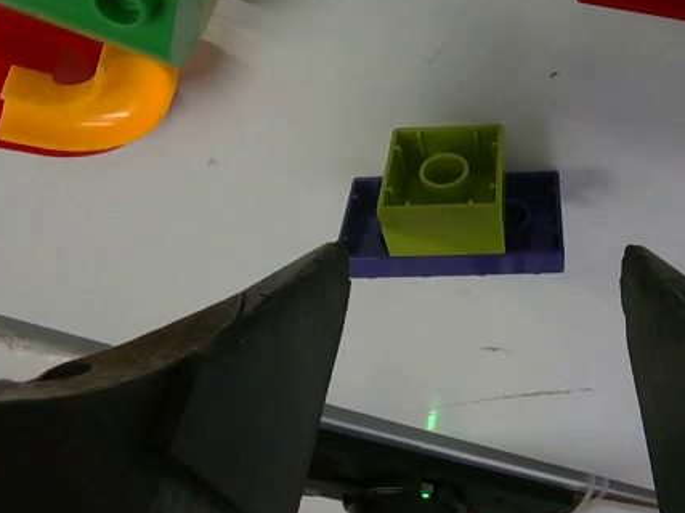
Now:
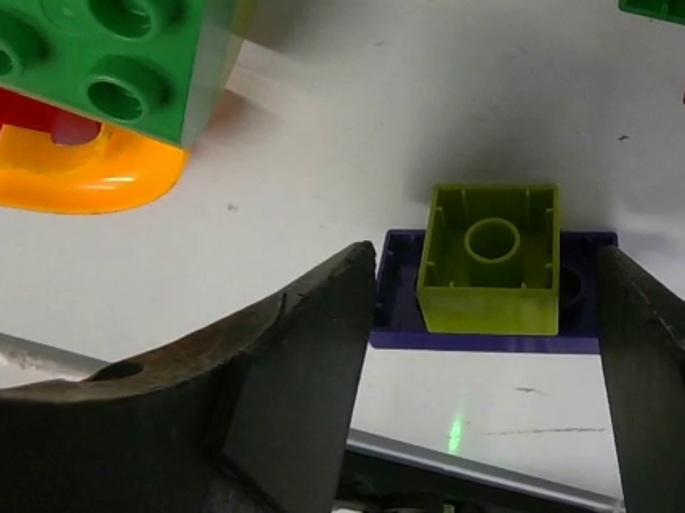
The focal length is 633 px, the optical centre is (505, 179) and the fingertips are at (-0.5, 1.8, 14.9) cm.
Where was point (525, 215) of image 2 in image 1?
[474, 152]
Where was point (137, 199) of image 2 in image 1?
[129, 135]
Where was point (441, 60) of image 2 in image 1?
[392, 7]
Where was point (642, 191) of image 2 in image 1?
[575, 129]
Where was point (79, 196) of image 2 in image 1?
[77, 133]
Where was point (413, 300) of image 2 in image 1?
[377, 235]
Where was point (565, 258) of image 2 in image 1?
[513, 196]
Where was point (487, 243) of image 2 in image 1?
[439, 172]
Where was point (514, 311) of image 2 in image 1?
[464, 234]
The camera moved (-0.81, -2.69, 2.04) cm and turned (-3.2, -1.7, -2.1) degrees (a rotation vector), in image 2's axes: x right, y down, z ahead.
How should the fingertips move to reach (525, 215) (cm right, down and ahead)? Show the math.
Match in image 1: (474, 152)
Lens distortion: small
With the camera's turn undone = (474, 152) rotated by (3.2, 1.7, 2.1) degrees = (494, 116)
Shift in y = 116 − 215 = -99 px
Pixels from centre = 116 − 179 = -63 px
Depth = (focal length × move down − pixels from centre × move ahead) ÷ shift = (633 × (-2.69) − (-63) × 2.04) ÷ (-99) = (-1702.77 − (-128.52)) ÷ (-99) = -1574.25 ÷ (-99) = 15.9 cm
Right of the camera = (x − centre x) × depth ÷ focal length = (525 − 505) × 15.9 ÷ 633 = 0.5 cm
Down from the camera = (y − centre y) × depth ÷ focal length = (215 − 179) × 15.9 ÷ 633 = 0.9 cm
From the fingertips = (right, down, depth) − fingertips = (0.5, 0.9, 15.9) − (-0.5, 1.8, 14.9) = (1.0, -0.9, 1.0) cm
Between the fingers? maybe
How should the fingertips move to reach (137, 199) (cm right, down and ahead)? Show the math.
Match in image 1: (129, 135)
Lens distortion: small
With the camera's turn undone = (129, 135) rotated by (3.2, 1.7, 2.1) degrees = (154, 87)
Shift in y = 87 − 199 = -112 px
Pixels from centre = 87 − 179 = -92 px
Depth = (focal length × move down − pixels from centre × move ahead) ÷ shift = (633 × (-2.69) − (-92) × 2.04) ÷ (-112) = (-1702.77 − (-187.68)) ÷ (-112) = -1515.09 ÷ (-112) = 13.5 cm
Right of the camera = (x − centre x) × depth ÷ focal length = (137 − 505) × 13.5 ÷ 633 = -7.8 cm
Down from the camera = (y − centre y) × depth ÷ focal length = (199 − 179) × 13.5 ÷ 633 = 0.4 cm
From the fingertips = (right, down, depth) − fingertips = (-7.8, 0.4, 13.5) − (-0.5, 1.8, 14.9) = (-7.3, -1.4, -1.4) cm
Between the fingers? no
